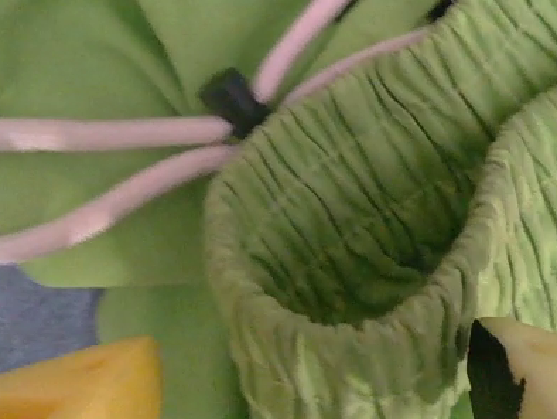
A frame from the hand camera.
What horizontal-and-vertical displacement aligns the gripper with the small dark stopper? 1.9 cm to the left and 2.6 cm up
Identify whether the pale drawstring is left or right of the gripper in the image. left
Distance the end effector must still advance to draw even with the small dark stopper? 4.9 cm
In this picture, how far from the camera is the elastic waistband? 12.1 cm
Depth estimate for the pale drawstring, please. 12.6 cm
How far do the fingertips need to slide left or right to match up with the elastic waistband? 0.6 cm to the right
